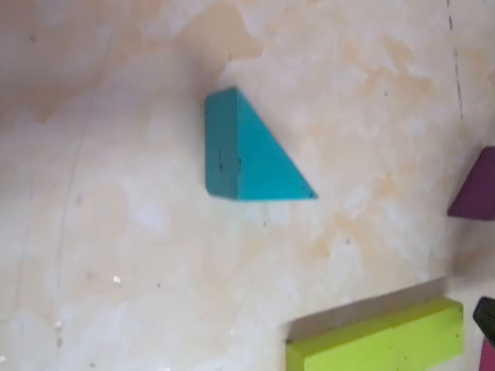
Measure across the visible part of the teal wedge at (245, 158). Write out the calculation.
Actual span ≈ 3.7 cm
Opposite edges: (205, 188), (275, 137)
Span in pixels = √((275 - 205)² + (188 - 137)²) = 87 px
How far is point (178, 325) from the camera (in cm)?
17.5
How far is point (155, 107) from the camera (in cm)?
16.8
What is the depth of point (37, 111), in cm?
14.7
